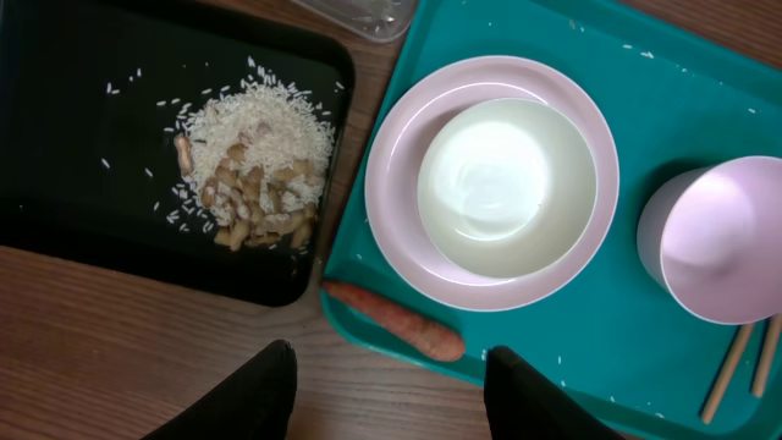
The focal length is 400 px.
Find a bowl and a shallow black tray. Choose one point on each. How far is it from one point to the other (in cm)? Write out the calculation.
Bowl: pixel (506, 176), depth ≈ 29.9 cm
Shallow black tray: pixel (77, 43), depth ≈ 28.2 cm
Difference in the image plane ≈ 32.6 cm
Depth difference = 29.9 − 28.2 = 1.7 cm
Total distance = √(difference in the image plane² + depth difference²) = √(32.6² + 1.7²) = 32.6 cm
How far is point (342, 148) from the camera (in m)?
0.303
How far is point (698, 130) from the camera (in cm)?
30.5
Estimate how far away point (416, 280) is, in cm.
29.8
